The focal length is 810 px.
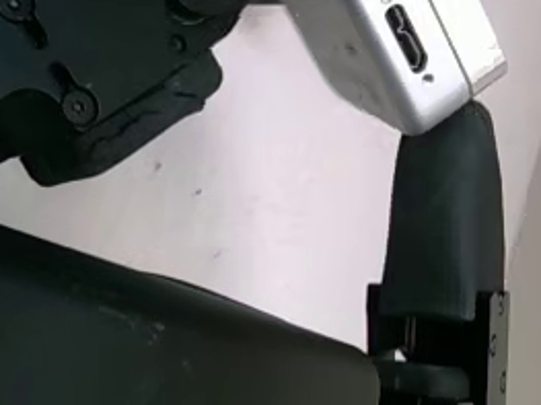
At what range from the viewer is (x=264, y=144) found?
1.178ft

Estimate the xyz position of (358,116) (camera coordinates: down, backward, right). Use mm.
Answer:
(-49, -456, 50)

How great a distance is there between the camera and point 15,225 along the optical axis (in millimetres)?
236

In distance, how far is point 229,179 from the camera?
1.105ft

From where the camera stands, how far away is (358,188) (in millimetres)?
469

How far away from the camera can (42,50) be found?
82 mm

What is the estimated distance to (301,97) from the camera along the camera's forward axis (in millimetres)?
386

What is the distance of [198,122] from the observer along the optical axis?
310mm

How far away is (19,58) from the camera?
0.080 meters

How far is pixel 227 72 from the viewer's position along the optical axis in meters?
0.323
